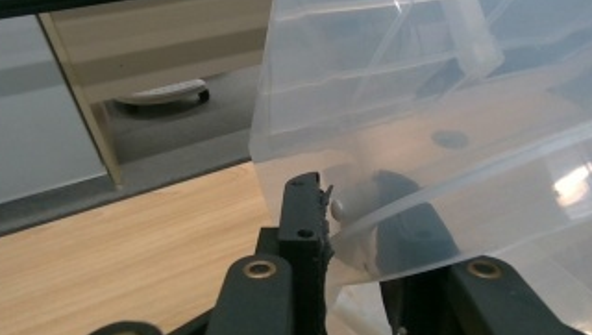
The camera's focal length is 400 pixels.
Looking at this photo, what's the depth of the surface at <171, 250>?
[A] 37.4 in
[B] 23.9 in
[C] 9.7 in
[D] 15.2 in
D

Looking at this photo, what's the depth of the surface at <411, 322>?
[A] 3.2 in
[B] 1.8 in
A

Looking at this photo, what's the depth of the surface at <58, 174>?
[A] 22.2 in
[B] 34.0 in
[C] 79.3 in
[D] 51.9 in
D

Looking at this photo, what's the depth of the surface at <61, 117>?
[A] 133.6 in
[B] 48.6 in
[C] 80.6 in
B

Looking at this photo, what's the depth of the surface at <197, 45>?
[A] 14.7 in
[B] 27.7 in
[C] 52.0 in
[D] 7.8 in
C

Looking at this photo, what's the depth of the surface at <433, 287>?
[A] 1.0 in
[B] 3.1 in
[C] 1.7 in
B

